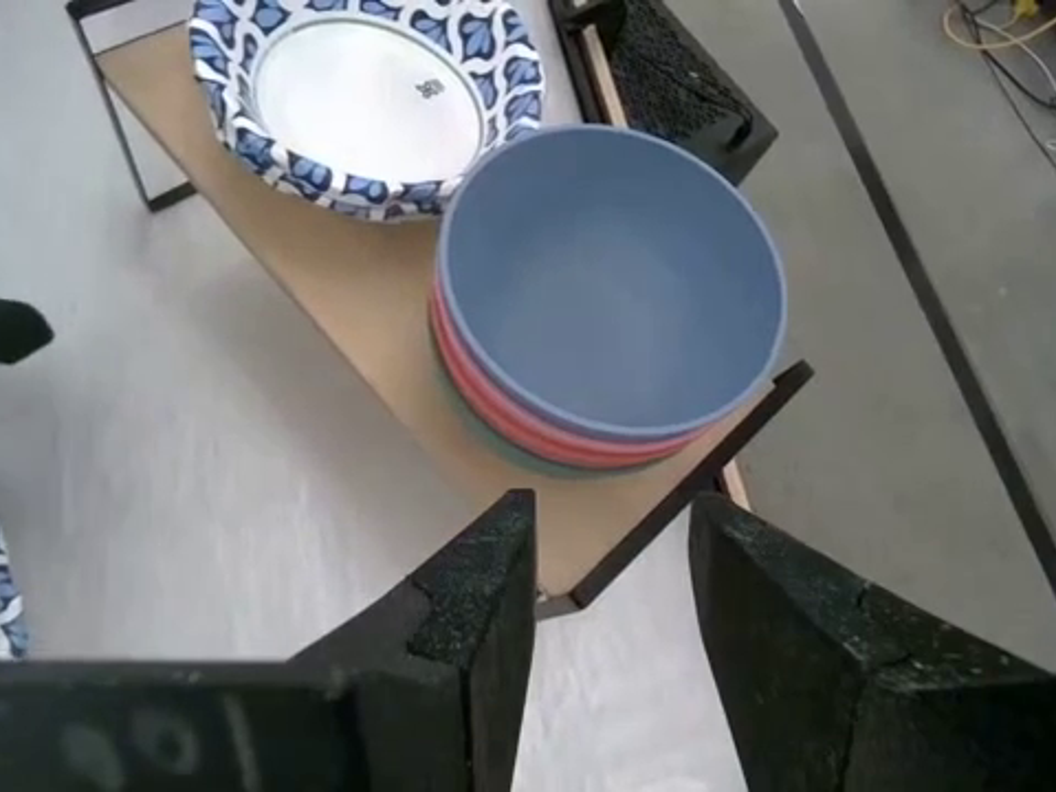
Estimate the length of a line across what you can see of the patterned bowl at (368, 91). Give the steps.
True span: about 16.9 cm
Edge pixels: (212, 111), (540, 111)
Apparent span = 540 - 212 = 328 px
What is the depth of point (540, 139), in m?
0.310
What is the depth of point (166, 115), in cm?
40.3
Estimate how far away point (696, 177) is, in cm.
32.2
